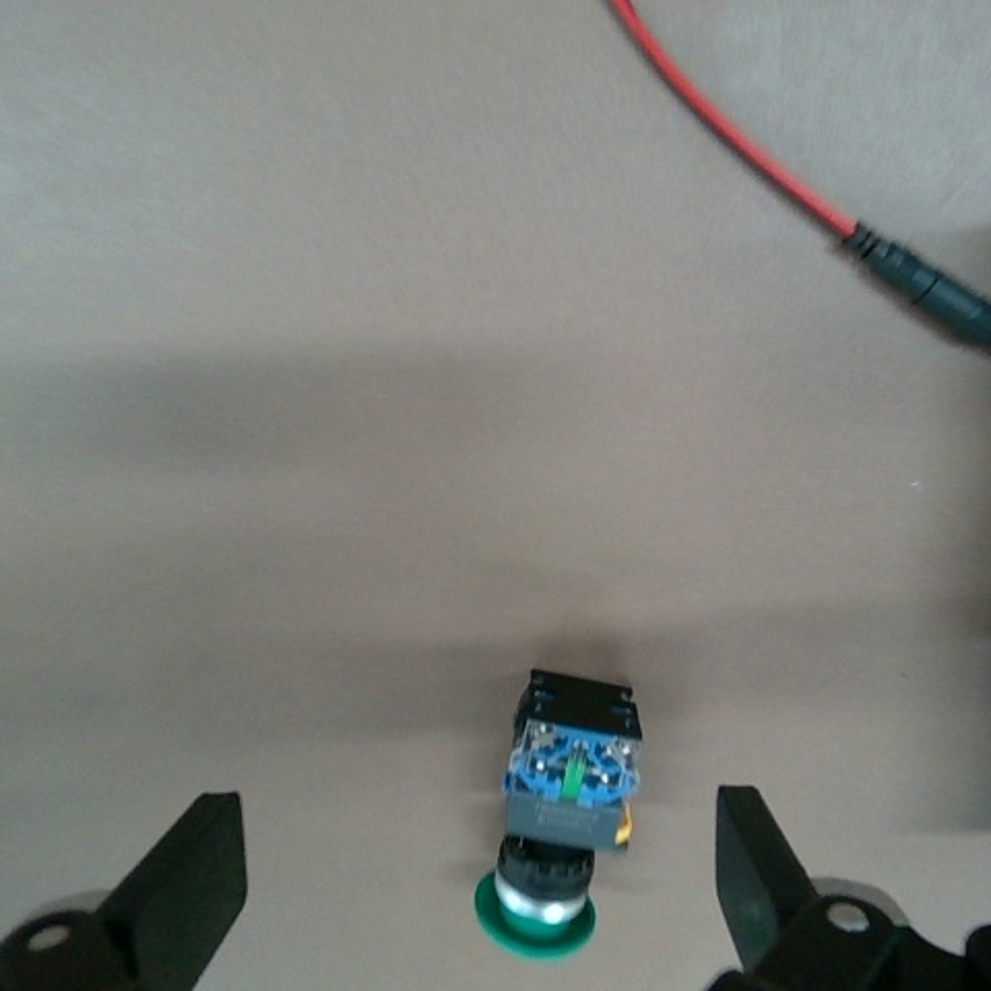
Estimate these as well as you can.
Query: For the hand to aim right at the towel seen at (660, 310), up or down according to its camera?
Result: No towel visible
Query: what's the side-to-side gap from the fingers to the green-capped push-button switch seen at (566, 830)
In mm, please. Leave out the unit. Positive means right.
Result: 19
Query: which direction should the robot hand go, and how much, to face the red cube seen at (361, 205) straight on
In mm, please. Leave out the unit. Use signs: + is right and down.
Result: Not found
